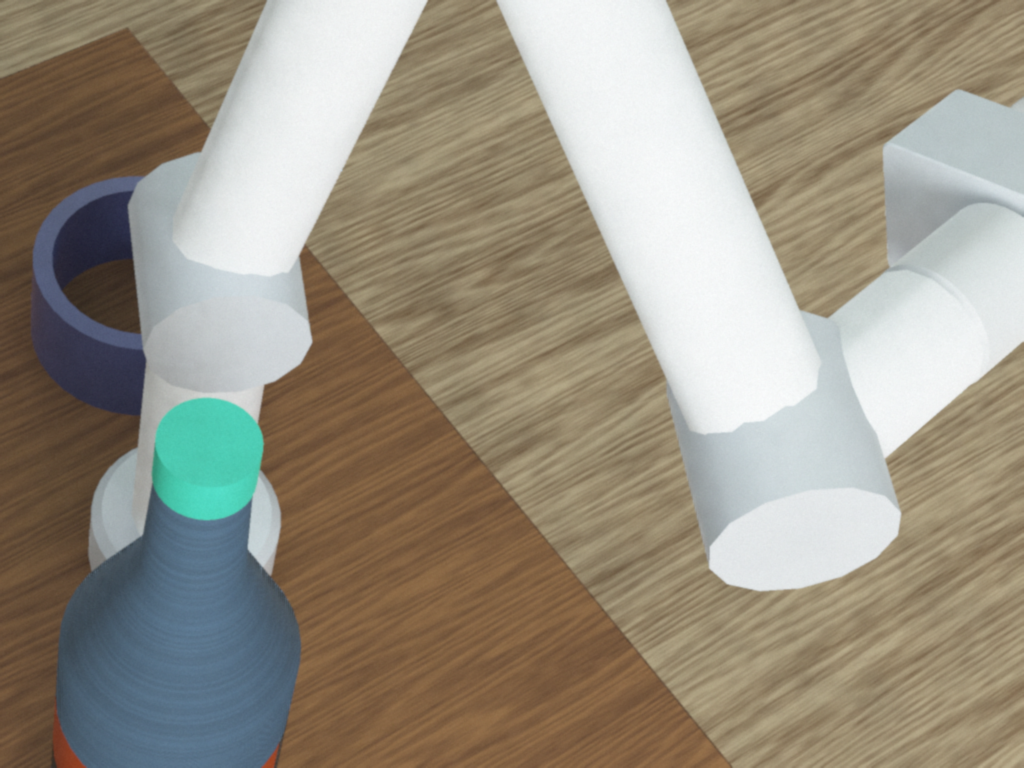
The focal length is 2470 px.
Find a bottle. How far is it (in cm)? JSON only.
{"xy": [182, 619], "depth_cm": 73.1}
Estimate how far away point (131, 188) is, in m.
1.055
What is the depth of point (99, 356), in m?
1.016
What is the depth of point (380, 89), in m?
0.769
